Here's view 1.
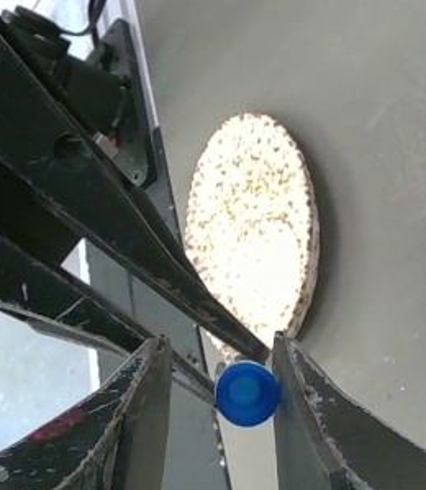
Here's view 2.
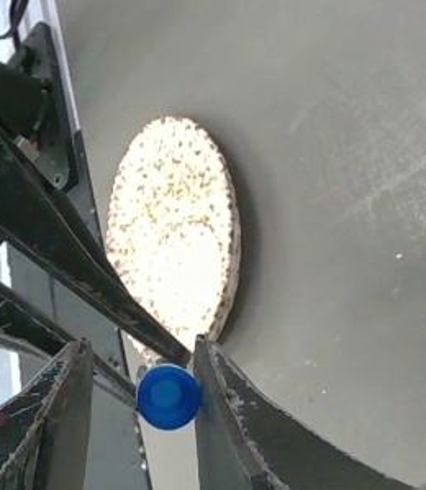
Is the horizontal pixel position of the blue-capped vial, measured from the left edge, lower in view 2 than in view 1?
yes
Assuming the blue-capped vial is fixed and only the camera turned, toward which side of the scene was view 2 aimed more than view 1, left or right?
right
